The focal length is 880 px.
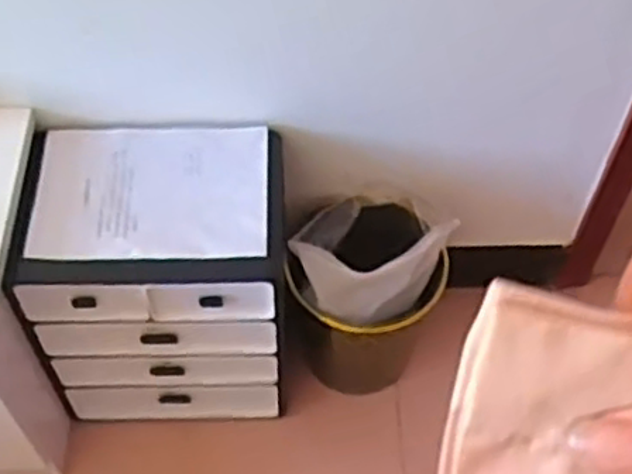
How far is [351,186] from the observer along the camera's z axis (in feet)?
4.255

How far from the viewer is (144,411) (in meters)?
1.377

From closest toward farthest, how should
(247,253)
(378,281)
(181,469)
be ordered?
(247,253), (378,281), (181,469)

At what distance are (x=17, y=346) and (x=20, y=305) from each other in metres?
0.071

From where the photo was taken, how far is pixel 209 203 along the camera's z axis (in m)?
1.111

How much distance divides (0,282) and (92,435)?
1.451ft

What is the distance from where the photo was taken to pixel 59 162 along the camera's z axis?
1.135m

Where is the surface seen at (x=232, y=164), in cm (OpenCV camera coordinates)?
(-10.8, -9.4, 113.5)

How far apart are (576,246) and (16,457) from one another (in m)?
0.920

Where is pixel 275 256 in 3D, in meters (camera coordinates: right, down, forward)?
(-0.050, 0.023, 1.082)

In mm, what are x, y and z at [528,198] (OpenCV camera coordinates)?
(344, -63, 1419)

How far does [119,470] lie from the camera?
1.357 m

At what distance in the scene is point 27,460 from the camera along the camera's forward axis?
4.016 ft

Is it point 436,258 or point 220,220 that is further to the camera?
point 436,258

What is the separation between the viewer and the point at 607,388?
0.211 meters

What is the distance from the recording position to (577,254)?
4.779 ft

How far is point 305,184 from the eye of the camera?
1.274 m

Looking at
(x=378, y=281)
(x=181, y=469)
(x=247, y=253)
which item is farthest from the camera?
(x=181, y=469)

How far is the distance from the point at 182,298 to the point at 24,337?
222mm

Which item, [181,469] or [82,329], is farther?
[181,469]

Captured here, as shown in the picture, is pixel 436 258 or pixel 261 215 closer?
pixel 261 215

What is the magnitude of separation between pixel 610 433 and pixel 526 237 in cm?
125.0

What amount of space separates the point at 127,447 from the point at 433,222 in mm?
595
